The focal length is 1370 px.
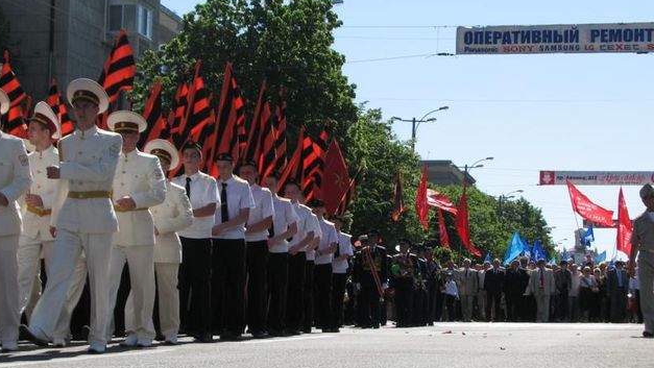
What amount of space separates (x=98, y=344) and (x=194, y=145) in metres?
3.61

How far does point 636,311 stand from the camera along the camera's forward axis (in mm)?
37046

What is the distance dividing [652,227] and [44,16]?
134 ft

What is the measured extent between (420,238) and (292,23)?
33168 millimetres

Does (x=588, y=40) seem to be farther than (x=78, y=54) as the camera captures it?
No

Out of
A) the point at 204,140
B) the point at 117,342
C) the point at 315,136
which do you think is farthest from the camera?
the point at 315,136

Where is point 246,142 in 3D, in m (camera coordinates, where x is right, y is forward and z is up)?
(-1.28, 21.80, 0.66)

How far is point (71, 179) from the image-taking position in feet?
36.7

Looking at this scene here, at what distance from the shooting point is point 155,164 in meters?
12.2

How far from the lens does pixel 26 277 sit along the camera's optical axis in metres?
13.3

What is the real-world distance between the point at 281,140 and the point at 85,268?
1058cm

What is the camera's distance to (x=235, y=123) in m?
19.8

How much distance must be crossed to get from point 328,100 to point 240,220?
98.7ft

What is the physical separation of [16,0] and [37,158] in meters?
41.8

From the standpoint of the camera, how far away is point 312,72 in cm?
4456

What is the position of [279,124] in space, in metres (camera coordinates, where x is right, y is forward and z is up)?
(-0.80, 22.82, 0.99)

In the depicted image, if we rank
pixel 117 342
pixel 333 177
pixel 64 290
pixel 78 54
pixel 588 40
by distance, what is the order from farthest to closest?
1. pixel 78 54
2. pixel 588 40
3. pixel 333 177
4. pixel 117 342
5. pixel 64 290

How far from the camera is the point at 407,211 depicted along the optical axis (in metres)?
73.0

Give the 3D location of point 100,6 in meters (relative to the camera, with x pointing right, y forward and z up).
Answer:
(-9.36, 56.71, 7.34)

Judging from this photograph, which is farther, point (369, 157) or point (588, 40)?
point (369, 157)

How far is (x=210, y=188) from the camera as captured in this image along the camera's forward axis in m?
14.0

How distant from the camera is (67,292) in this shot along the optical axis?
36.8ft
